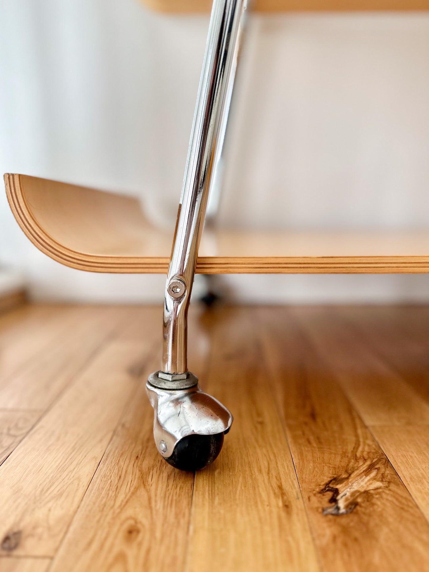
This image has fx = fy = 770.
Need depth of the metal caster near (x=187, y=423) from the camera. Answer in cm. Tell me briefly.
Measured from the camera, the metal caster near (x=187, y=423) is 53.5 cm away.
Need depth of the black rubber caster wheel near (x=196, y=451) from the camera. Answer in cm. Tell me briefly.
Measured from the camera, the black rubber caster wheel near (x=196, y=451) is 53.8 cm away.
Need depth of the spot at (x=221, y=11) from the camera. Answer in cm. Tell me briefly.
Measured from the camera, the spot at (x=221, y=11) is 54.1 cm away.
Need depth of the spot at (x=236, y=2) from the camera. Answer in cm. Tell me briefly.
Measured from the camera, the spot at (x=236, y=2) is 54.0 cm away.
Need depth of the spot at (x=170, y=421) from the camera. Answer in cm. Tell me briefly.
Measured from the camera, the spot at (x=170, y=421) is 54.1 cm away.
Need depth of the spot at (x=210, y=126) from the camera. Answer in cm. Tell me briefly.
Measured from the camera, the spot at (x=210, y=126) is 55.1 cm away.
